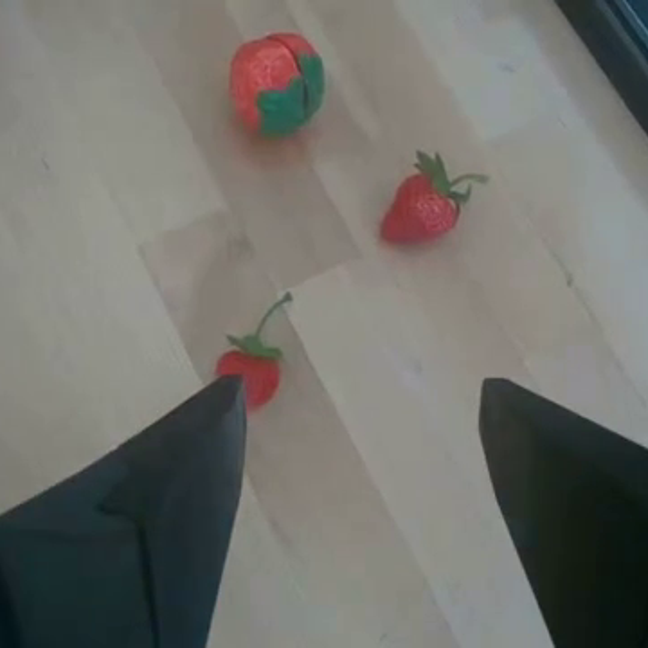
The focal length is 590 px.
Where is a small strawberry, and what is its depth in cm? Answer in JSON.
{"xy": [422, 216], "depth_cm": 26.8}
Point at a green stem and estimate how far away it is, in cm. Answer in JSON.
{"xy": [285, 297], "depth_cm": 26.6}
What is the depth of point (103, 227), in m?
0.260
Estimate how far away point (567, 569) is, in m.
0.077
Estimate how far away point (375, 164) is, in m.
0.295
